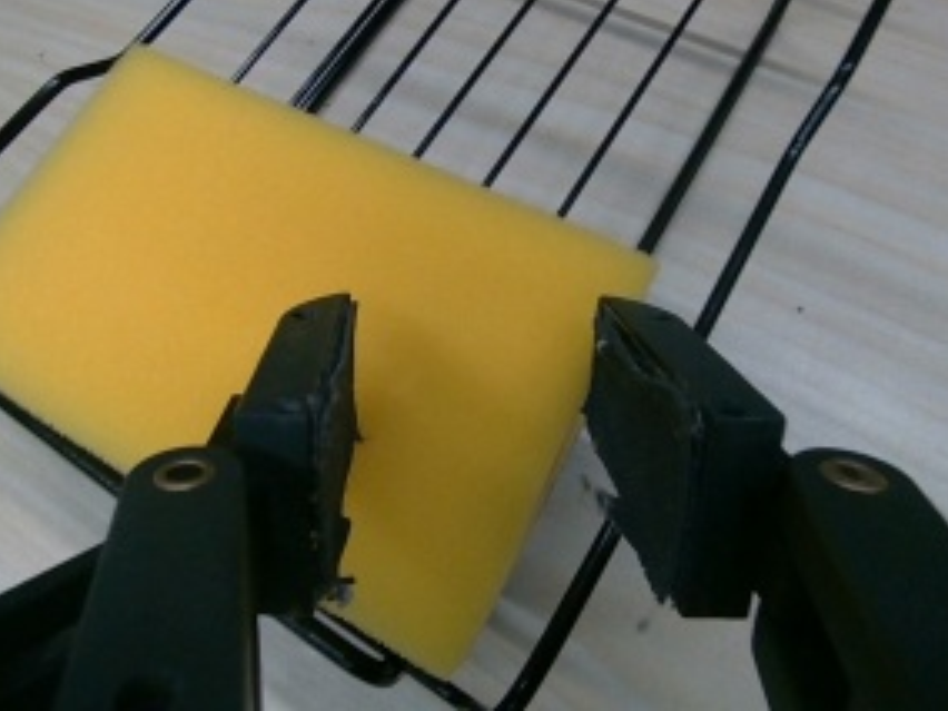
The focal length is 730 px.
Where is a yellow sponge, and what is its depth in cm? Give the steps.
Position in the image: (205, 211)
Endpoints: (14, 201), (551, 470)
Apparent span = √((551 - 14)² + (470 - 201)²) = 601 px
Real span ≈ 11.0 cm
Distance = focal length · real span / apparent span = 730 · 11.0 / 601 = 13.4 cm
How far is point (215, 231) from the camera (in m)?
0.139
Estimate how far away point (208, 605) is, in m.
0.052
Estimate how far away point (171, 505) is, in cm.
6.3
